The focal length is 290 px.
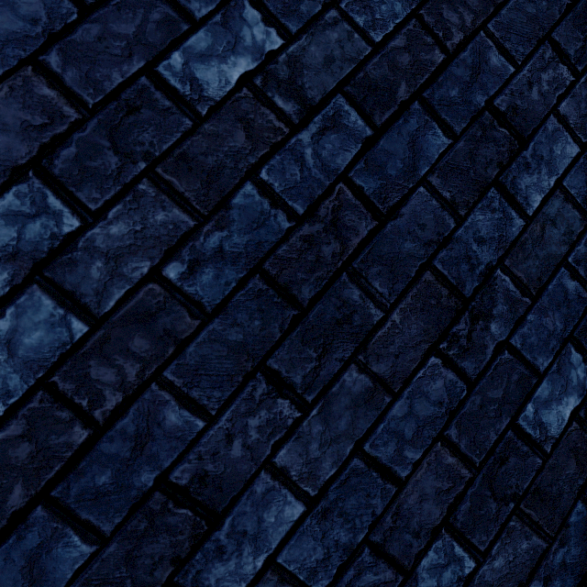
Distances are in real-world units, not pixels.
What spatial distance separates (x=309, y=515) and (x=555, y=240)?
1188 millimetres

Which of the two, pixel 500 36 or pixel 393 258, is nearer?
pixel 393 258

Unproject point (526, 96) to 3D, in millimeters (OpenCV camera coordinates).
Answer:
(799, -676, 1009)

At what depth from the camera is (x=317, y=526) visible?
819mm

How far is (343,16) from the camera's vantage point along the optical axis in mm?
887

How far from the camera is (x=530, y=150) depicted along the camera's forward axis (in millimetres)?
1005

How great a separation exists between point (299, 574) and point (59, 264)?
3.38 feet

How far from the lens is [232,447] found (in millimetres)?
782

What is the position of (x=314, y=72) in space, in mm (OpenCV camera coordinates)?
(61, -648, 862)

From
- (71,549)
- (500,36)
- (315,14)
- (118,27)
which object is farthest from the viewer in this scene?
(500,36)

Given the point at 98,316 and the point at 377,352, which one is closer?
the point at 98,316

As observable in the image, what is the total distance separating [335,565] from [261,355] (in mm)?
629

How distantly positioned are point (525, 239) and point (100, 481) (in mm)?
1433

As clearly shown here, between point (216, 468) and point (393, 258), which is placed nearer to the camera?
point (216, 468)

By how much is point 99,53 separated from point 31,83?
18cm

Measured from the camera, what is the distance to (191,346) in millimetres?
770

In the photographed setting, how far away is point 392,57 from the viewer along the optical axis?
914 millimetres

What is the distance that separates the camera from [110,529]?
2.36 ft

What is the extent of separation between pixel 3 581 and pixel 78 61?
1255 millimetres

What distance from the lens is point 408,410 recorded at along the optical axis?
2.90 feet

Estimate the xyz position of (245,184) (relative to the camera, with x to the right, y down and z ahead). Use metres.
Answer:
(-0.13, -0.30, 0.81)

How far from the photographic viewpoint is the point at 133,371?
0.74m

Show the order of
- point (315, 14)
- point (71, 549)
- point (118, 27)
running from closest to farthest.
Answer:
point (71, 549) → point (118, 27) → point (315, 14)
